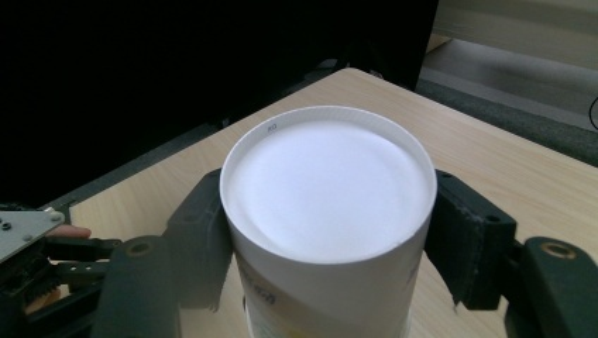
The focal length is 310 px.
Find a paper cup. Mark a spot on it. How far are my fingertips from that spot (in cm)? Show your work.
Where the fingertips would meet: at (322, 186), depth: about 11.2 cm
Paper cup: at (329, 176), depth: about 8.3 cm
Ahead = object depth - fingertip depth = 8.3 - 11.2 = -2.9 cm
Right of the fingertips: about 0.0 cm
Down from the fingertips: about -0.4 cm
Straight-line distance = sqrt(ahead^2 + right^2 + down^2) = sqrt((-2.9)^2 + 0.0^2 + (-0.4)^2) = 2.9 cm
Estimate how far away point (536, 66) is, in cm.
172.2
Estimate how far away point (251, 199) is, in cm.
8.0
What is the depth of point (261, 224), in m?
0.075
